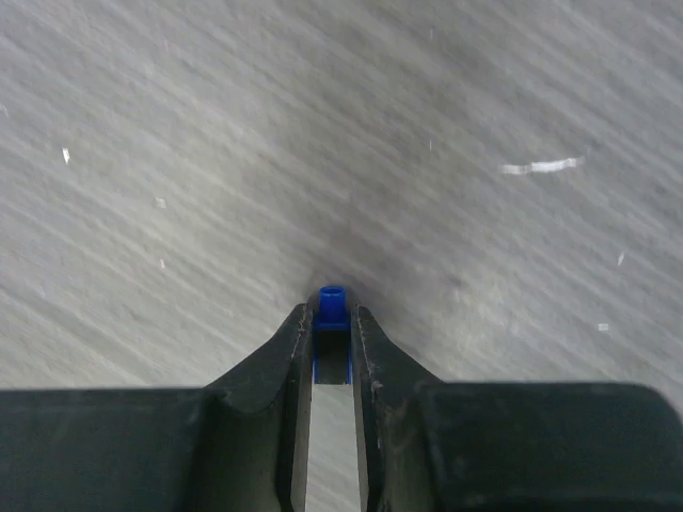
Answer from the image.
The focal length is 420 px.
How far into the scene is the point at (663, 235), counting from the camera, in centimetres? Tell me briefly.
Roughly 13 centimeters from the viewpoint.
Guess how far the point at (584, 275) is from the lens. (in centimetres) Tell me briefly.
Roughly 14 centimeters.
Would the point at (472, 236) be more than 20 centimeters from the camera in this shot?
No.
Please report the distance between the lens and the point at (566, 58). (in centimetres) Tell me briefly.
The point at (566, 58) sits about 12 centimeters away.
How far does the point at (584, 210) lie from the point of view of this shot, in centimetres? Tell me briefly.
Roughly 13 centimeters from the viewpoint.
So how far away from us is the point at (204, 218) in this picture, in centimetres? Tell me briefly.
Looks like 14 centimeters.
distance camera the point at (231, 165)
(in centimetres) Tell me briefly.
14 centimeters, roughly.
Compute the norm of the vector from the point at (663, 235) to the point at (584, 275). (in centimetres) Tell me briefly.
Roughly 3 centimeters in a straight line.
